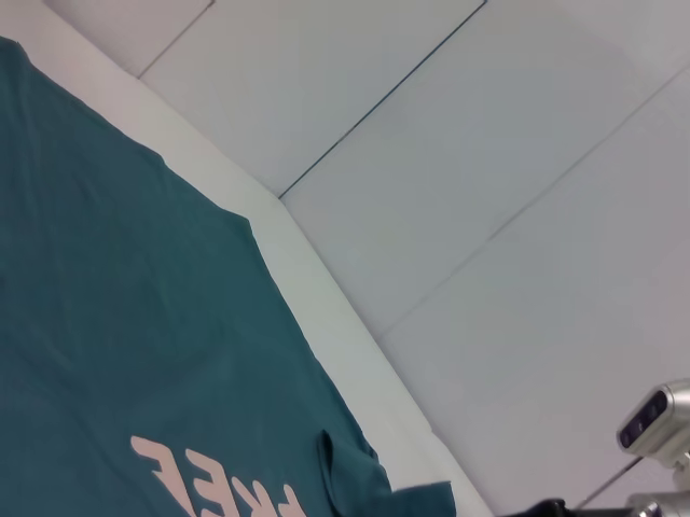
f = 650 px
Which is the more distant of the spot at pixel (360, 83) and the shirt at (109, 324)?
The spot at pixel (360, 83) is further.
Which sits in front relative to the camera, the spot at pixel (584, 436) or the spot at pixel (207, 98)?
The spot at pixel (584, 436) is in front.
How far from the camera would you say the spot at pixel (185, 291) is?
It's 0.551 m away.
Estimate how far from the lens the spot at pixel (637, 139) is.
I'd estimate 0.989 m.
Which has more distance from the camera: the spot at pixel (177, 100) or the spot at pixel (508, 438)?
Looks like the spot at pixel (177, 100).
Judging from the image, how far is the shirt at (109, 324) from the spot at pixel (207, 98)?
Close to 0.767 m.
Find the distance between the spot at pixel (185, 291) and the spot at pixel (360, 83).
0.786 m or so.
